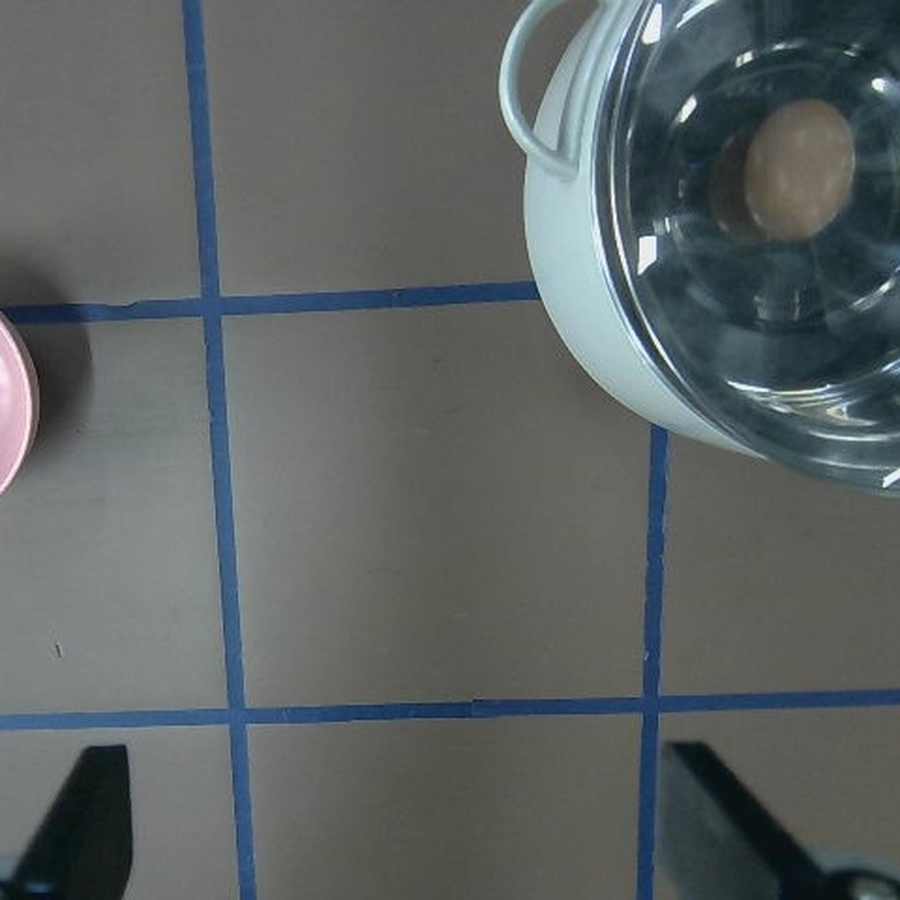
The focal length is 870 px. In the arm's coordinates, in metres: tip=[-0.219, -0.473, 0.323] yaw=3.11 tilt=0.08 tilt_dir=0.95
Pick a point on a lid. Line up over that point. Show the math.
Lid: pixel (756, 158)
Going straight down, the gripper lands at: (370, 456)
Gap right in the picture ~ 0.178 m
Gap up in the picture ~ 0.149 m
Picture right, in the arm's axes = (cos(yaw), sin(yaw)) = (cos(3.11), sin(3.11)) = (-1.000, 0.032)
Picture up, in the arm's axes = (-sin(yaw), cos(yaw)) = (-0.032, -1.000)
Move = gap right * picture right + gap up * picture up = 0.178 * (-1.000, 0.032) + 0.149 * (-0.032, -1.000) = (-0.183, -0.143) m
Goal = tip + move = (-0.219, -0.473) + (-0.183, -0.143) = (-0.402, -0.616) m
Distance to move = sqrt((-0.183)**2 + (-0.143)**2) = 0.232 m
Lined up before moving (within 0.02 m)? 0.232 >= 0.02, so no
